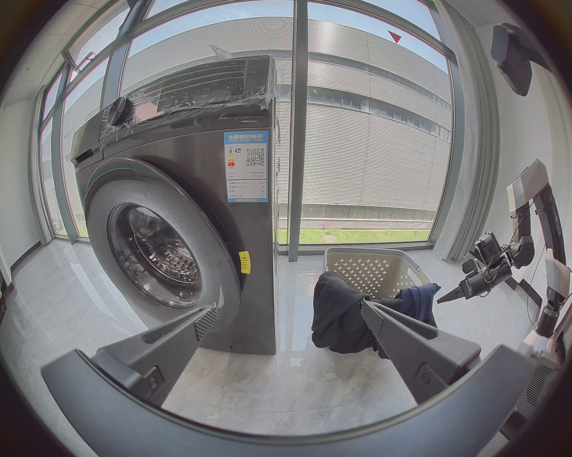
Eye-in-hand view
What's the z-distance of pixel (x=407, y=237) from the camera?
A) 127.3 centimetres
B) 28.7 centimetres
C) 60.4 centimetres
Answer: A)
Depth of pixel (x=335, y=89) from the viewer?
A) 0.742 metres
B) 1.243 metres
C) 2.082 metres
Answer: A)
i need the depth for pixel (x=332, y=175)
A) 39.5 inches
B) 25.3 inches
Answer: A)
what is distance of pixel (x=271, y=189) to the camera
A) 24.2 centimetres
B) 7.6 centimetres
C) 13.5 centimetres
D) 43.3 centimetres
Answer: A)
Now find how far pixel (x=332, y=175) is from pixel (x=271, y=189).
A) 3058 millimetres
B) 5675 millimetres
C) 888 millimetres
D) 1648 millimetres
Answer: C)
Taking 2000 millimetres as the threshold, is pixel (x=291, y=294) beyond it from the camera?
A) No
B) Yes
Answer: A)
